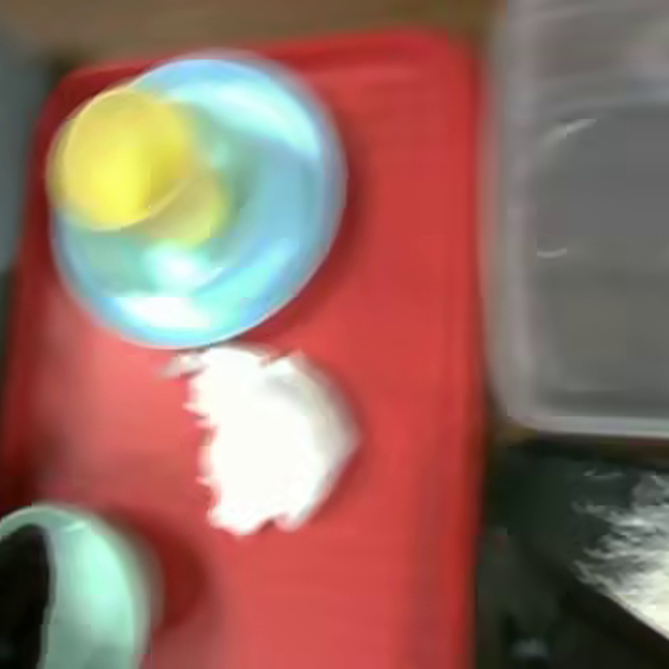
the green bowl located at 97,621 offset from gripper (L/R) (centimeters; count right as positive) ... -9.8
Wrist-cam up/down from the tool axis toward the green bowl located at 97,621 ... down
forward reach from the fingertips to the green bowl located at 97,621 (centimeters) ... 17.6
